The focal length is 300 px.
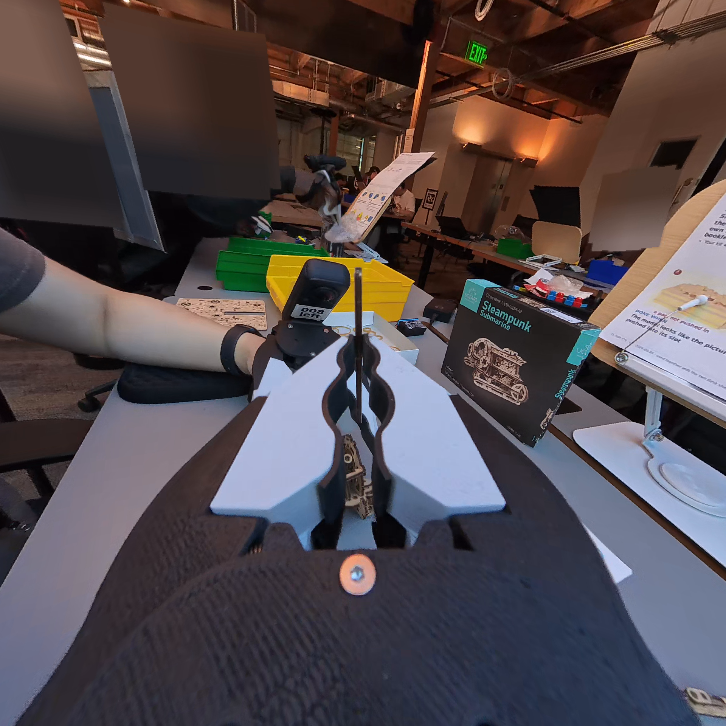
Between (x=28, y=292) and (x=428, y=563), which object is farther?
(x=28, y=292)

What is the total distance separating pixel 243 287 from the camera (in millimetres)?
801

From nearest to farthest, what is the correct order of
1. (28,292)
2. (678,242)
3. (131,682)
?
(131,682) → (28,292) → (678,242)

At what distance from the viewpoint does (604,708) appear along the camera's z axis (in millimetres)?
38

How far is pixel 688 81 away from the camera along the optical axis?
330.1 centimetres

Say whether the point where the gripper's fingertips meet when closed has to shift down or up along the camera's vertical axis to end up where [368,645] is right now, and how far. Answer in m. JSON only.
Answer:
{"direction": "down", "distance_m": 0.053}

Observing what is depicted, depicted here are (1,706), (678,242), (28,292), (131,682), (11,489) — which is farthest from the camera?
(678,242)

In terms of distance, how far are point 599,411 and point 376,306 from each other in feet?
1.510

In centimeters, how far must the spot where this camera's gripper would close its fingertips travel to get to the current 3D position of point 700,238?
44.0

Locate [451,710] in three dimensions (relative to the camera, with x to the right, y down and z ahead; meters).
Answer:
(0.011, 0.043, 0.038)

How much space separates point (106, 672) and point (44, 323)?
45.8 cm

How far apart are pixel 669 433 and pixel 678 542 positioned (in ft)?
3.440

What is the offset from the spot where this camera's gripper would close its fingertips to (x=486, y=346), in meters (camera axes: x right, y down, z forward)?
(0.185, -0.011, 0.300)

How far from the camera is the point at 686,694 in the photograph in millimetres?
203

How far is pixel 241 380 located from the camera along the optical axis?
426 mm

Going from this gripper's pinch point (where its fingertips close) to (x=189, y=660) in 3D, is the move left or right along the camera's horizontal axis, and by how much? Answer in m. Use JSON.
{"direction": "left", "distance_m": 0.022}

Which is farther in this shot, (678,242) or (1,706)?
(678,242)

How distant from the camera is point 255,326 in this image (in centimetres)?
61.6

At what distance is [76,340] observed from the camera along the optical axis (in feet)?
1.239

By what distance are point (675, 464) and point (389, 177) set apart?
1.348 metres

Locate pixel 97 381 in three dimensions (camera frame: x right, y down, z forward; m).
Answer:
(-1.314, 0.091, 1.509)

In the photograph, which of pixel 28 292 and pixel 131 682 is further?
pixel 28 292

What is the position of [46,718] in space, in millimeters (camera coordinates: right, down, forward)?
(-41, 46, 40)

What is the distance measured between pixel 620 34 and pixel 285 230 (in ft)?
18.055

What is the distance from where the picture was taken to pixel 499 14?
406.0 centimetres

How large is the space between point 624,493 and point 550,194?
1.992m

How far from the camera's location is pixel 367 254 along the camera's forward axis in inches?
57.24
